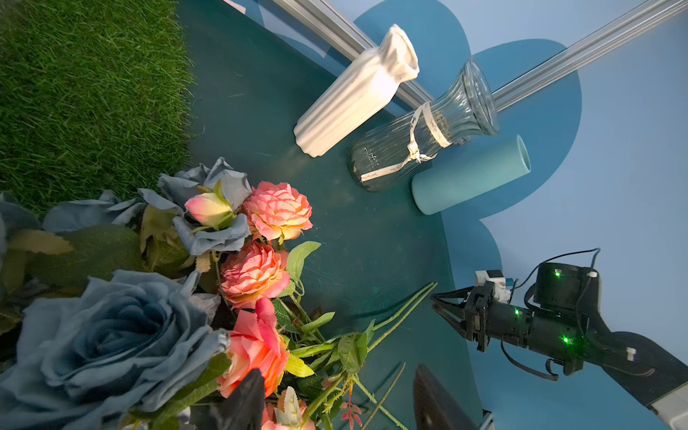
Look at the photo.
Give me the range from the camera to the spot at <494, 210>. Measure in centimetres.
60.7
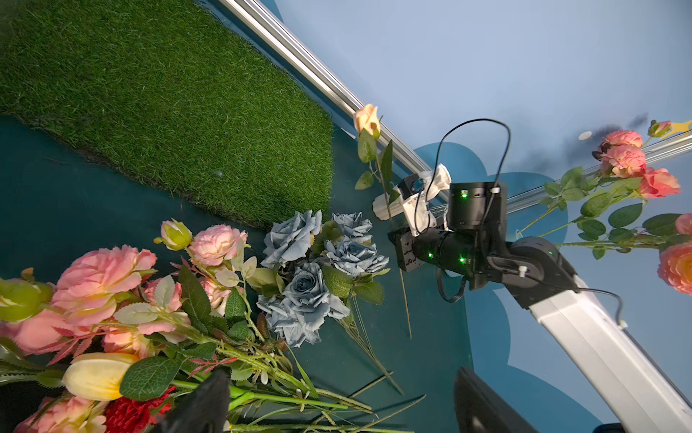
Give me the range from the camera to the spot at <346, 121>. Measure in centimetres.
57.2
